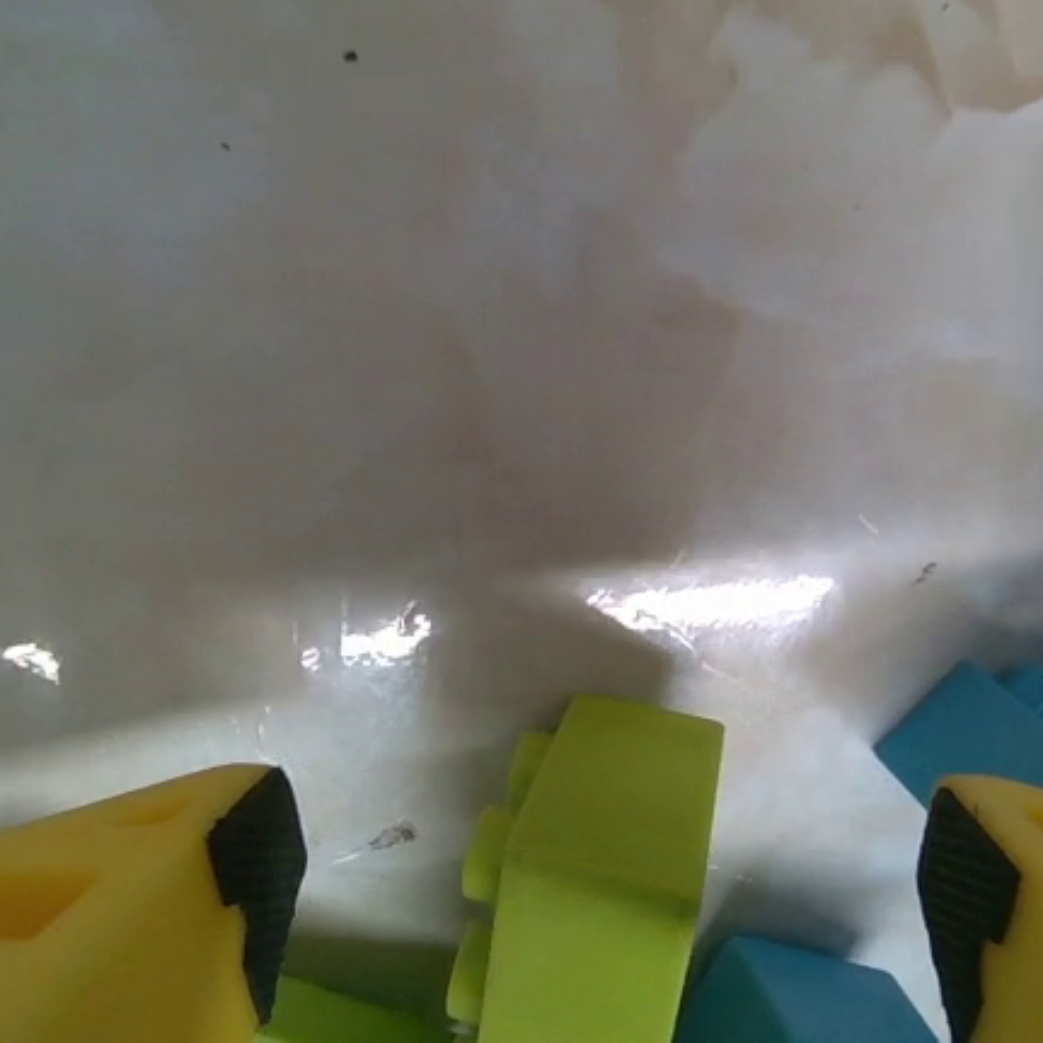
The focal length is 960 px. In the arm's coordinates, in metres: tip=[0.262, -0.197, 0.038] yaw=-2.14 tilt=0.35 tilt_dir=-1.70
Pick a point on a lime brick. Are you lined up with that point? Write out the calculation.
Lime brick: at (618, 780)
Where the gripper would land: (609, 817)
Error right in the picture ≈ 0.003 m
Error up in the picture ≈ -0.001 m
Picture right, in the arm's axes = (cos(yaw), sin(yaw)) = (cos(-2.14), sin(-2.14)) = (-0.539, -0.842)
Picture up, in the arm's axes = (-sin(yaw), cos(yaw)) = (0.842, -0.539)
Move = error right × picture right + error up × picture up = 0.003 × (-0.539, -0.842) + (-0.001) × (0.842, -0.539) = (-0.002, -0.002) m
Goal = tip + move = (0.262, -0.197) + (-0.002, -0.002) = (0.260, -0.199) m
Length of the move = √((-0.002)² + (-0.002)²) = 0.003 m
Lined up (within 0.02 m)? 0.003 < 0.02, so yes
